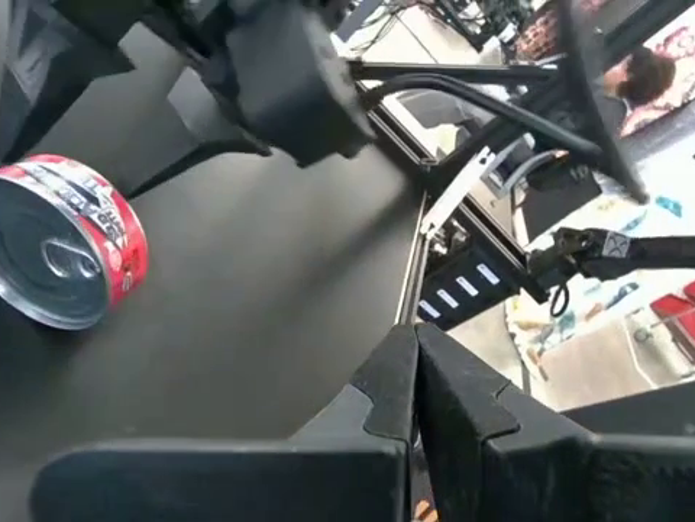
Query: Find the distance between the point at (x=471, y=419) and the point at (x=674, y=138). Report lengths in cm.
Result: 375.3 cm
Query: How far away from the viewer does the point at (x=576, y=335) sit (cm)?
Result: 260.8 cm
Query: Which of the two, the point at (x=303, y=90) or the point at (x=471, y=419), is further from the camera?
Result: The point at (x=303, y=90)
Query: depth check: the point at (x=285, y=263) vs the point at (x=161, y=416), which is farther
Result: The point at (x=285, y=263)
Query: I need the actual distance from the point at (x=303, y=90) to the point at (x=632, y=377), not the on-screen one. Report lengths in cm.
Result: 432.7 cm
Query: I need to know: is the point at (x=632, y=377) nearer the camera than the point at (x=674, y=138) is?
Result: No
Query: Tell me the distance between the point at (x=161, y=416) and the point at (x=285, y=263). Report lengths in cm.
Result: 17.5 cm
